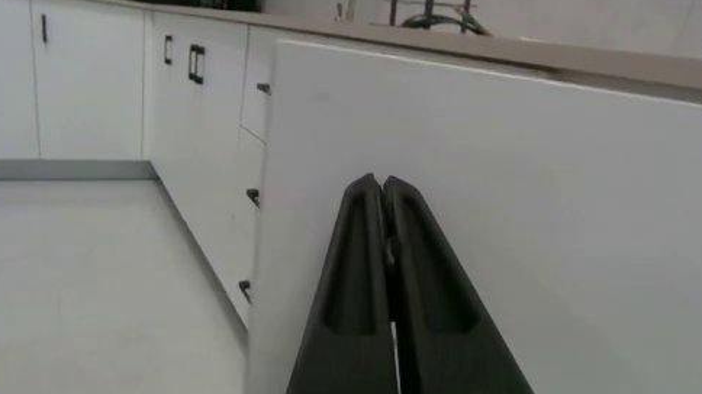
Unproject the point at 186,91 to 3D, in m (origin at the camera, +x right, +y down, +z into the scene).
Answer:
(-0.484, -0.309, 1.391)

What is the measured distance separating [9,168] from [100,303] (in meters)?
0.992

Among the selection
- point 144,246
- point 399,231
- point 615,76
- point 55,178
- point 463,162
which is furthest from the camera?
point 55,178

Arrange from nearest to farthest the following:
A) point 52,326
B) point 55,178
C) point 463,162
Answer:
1. point 463,162
2. point 52,326
3. point 55,178

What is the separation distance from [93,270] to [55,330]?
29.5 cm

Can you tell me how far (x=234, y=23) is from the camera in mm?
1020

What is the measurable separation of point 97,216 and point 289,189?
1835mm

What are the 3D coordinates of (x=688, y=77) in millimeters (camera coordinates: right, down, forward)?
(217, -77, 302)

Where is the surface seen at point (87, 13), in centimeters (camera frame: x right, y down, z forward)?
(-95.7, -66.8, 171.2)

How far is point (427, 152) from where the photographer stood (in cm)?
12.5

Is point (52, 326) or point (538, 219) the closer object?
point (538, 219)

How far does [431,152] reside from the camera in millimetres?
126

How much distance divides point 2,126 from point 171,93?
0.729m

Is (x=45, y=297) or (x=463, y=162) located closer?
(x=463, y=162)

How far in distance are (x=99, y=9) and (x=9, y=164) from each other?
693 millimetres

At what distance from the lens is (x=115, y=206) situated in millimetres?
1811

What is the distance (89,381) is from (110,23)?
133.9 cm

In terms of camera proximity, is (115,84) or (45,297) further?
(115,84)

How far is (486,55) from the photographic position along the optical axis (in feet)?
1.514

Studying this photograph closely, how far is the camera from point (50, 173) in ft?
6.223

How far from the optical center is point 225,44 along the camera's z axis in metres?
1.081

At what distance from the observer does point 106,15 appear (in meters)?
1.731

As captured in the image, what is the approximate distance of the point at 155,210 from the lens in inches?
71.01
